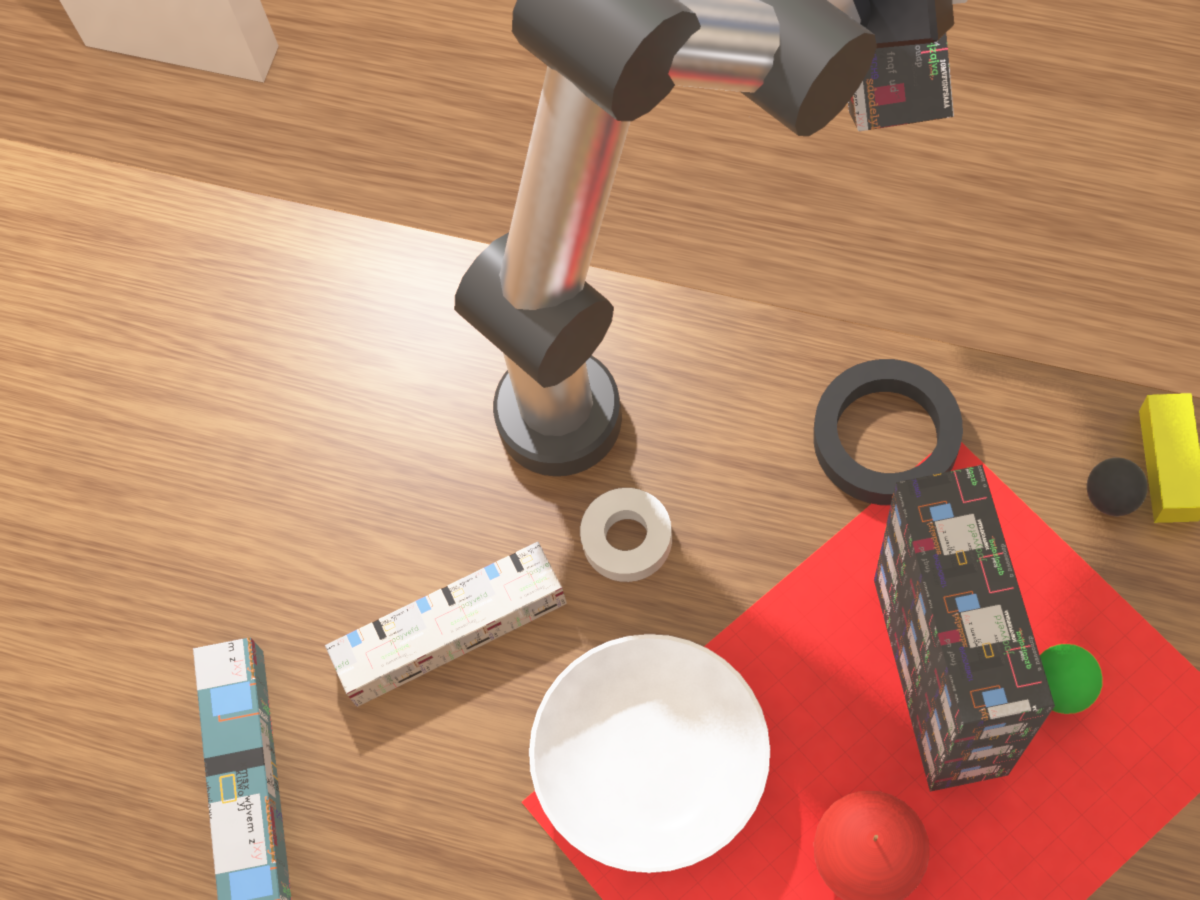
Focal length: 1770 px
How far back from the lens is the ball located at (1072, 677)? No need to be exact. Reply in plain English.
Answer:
Maybe 1.2 m.
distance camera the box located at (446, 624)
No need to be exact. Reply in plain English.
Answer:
1.3 m, roughly.
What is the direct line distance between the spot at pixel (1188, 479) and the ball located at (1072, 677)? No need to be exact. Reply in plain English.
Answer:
Straight line: 0.2 m.
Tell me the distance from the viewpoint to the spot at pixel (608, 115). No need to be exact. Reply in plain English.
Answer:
I'd estimate 1.0 m.
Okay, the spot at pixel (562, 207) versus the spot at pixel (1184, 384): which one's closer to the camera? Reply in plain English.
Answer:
Going with the spot at pixel (562, 207).
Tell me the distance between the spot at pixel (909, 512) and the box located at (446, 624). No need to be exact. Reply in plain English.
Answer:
That's roughly 0.4 m.
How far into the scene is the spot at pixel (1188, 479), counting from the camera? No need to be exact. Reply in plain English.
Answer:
1.3 m or so.
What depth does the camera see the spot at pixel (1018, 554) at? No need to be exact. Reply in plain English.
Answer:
1.3 m from the camera.
